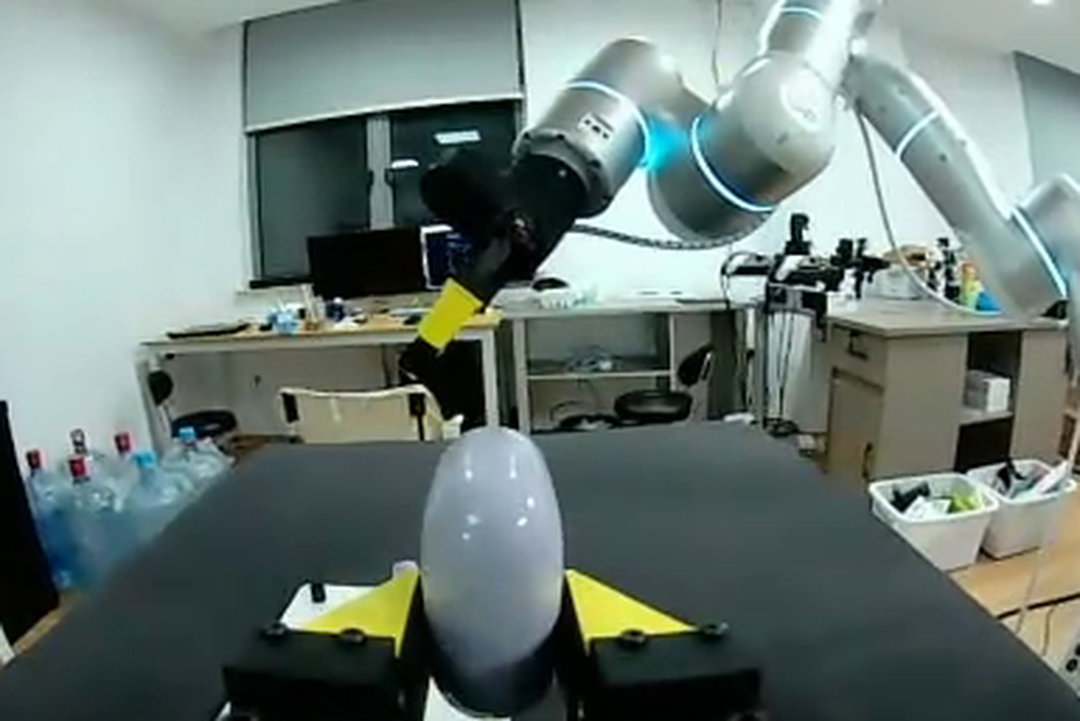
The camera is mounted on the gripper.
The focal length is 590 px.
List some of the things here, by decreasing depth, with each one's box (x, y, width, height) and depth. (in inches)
- black computer monitor: [306, 227, 120, 70]; 105.4 in
- plastic water bottle: [123, 452, 65, 95]; 59.7 in
- plastic water bottle: [70, 457, 59, 129]; 56.8 in
- plastic water bottle: [25, 449, 56, 140]; 56.2 in
- white storage bin: [870, 471, 129, 101]; 46.6 in

